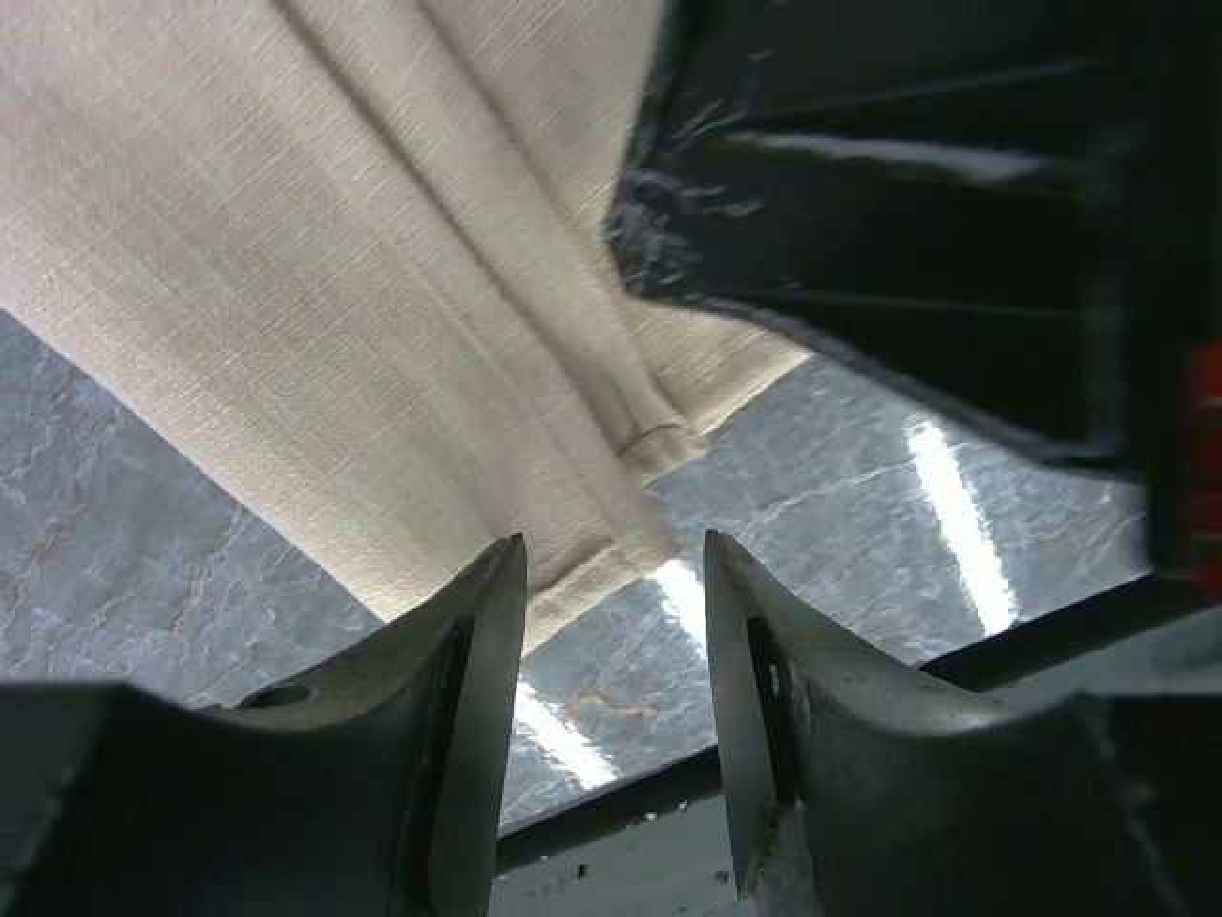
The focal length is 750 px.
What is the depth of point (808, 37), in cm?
6.9
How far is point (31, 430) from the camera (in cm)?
15.7
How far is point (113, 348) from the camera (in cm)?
13.3
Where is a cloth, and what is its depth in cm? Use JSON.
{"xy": [302, 220], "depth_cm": 12.9}
